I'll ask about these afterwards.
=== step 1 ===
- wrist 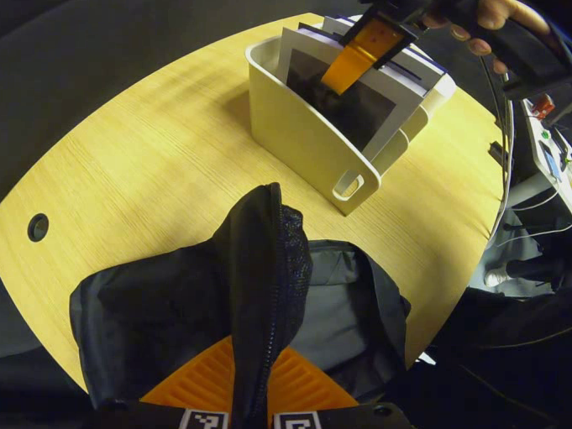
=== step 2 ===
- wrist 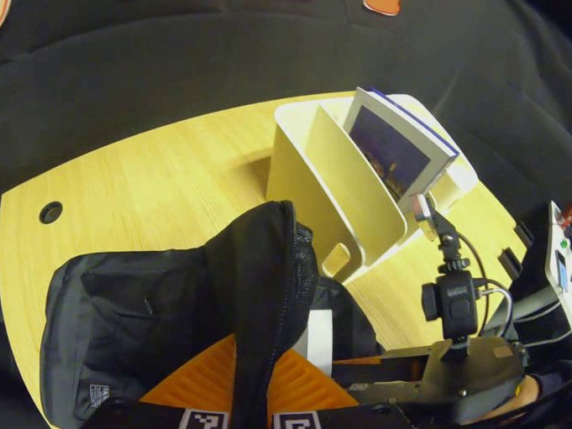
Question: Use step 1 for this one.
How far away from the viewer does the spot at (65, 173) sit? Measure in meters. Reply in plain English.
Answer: Judging by eye, the spot at (65, 173) is 0.32 m from the camera.

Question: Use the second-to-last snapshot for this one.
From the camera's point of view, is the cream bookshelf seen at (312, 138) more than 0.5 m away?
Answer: No.

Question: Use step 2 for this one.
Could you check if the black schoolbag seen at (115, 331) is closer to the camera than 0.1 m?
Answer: No.

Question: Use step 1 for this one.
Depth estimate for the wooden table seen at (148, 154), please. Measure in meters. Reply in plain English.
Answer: Along the camera's viewing axis, the wooden table seen at (148, 154) is 0.36 m out.

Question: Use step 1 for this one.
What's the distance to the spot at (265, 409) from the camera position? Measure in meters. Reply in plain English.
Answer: The spot at (265, 409) is at a depth of 0.07 m.

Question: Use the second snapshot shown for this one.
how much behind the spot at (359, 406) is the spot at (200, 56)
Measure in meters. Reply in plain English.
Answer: The spot at (200, 56) is more remote from the camera than the spot at (359, 406) by 0.32 m.

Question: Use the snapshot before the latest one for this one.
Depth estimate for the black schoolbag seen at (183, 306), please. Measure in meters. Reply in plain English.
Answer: Looking through the camera, the black schoolbag seen at (183, 306) is about 0.28 m away.

